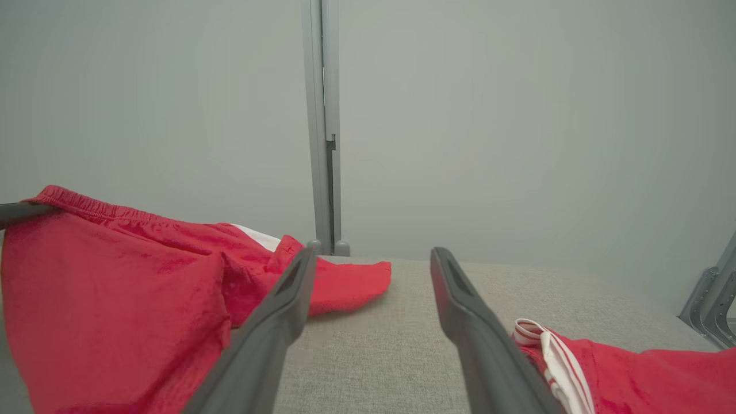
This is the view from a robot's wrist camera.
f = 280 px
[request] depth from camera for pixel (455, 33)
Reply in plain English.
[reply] The depth of pixel (455, 33) is 535mm.
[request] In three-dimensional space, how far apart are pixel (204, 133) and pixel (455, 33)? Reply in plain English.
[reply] distance from pixel (204, 133) to pixel (455, 33) is roughly 575mm
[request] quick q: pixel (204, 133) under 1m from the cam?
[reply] yes
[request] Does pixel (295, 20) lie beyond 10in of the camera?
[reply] yes
